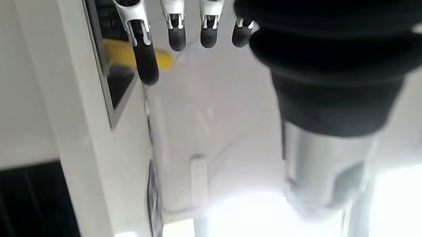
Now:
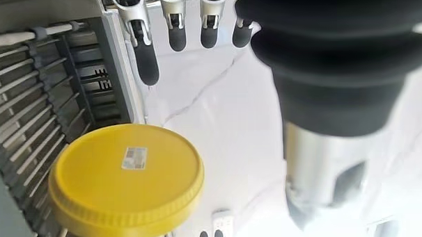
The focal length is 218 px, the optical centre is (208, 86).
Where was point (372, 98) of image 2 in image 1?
on the gripper
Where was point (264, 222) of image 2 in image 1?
[234, 172]
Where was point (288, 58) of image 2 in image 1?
on the gripper
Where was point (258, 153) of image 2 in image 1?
[228, 108]
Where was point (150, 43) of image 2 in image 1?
on the gripper
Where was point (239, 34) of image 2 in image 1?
on the gripper
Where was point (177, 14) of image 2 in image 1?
on the gripper
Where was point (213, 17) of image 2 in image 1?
on the gripper
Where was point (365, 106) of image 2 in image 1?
on the gripper
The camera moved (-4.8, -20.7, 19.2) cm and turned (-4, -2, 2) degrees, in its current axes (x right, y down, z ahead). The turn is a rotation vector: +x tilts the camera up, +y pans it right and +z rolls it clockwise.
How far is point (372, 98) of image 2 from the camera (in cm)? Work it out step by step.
In image 1: it moves with the camera, so can't triangulate
Estimated depth ≈ 6.2 cm
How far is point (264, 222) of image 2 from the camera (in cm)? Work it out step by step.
In image 1: (234, 172)
Lens distortion: small
With the camera's turn undone = (234, 172) rotated by (4, 2, -2) degrees = (244, 154)
Parallax in y = 154 - 222 = -68 px
Pixels from centre = 154 - 86 = 68 px
Depth = (focal length · move down - pixels from centre · move ahead) / parallax = (218 · (-20.7) - 68 · 19.2) / (-68) = (-4512.6 - 1305.6) / (-68) = -5818.2 / (-68) = 85.6 cm
